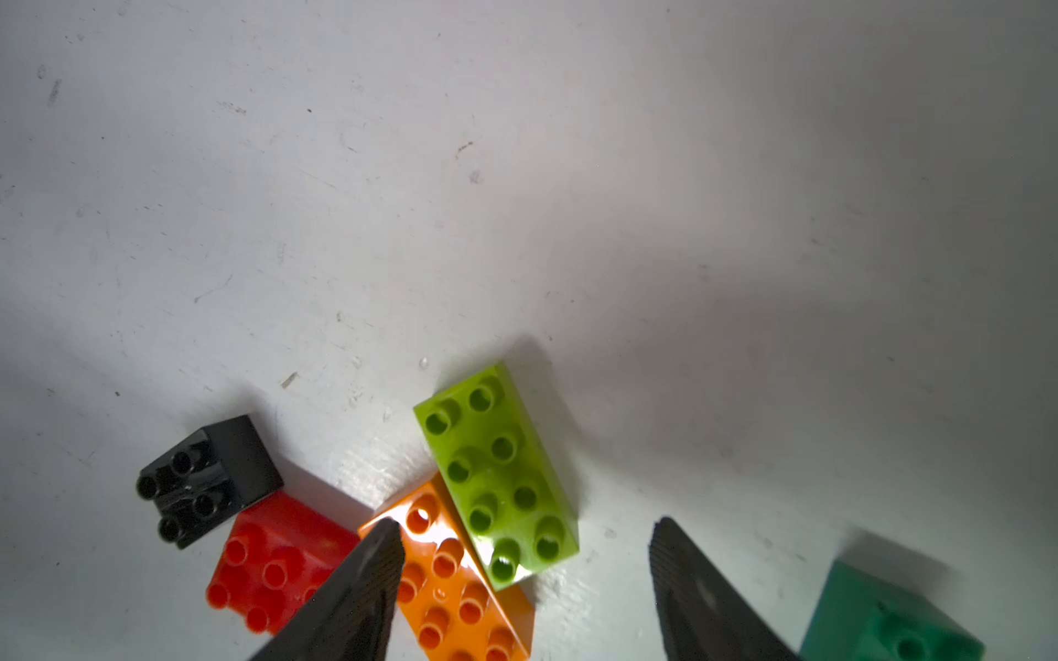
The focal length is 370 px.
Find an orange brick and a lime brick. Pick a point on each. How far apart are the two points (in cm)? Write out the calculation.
Orange brick: at (453, 576), depth ≈ 12.2 cm
Lime brick: at (494, 475), depth ≈ 12.3 cm
Difference in the image plane ≈ 3.4 cm
Depth difference = 12.3 - 12.2 = 0.1 cm
Distance = √(difference in the image plane² + depth difference²) = √(3.4² + 0.1²) = 3.4 cm
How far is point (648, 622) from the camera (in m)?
0.14
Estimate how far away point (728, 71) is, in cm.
13.2
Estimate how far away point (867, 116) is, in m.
0.13
